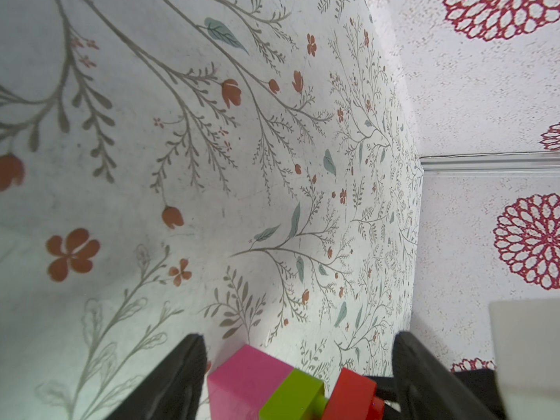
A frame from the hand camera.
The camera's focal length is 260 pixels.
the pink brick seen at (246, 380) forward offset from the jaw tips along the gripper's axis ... 2.2 cm
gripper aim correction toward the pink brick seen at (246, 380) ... Left 3.1 cm, down 5.7 cm
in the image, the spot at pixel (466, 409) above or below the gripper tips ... Below
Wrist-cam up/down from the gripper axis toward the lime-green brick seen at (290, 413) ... Down
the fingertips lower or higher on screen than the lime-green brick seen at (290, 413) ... Higher
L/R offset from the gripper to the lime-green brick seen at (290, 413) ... Left 0.7 cm
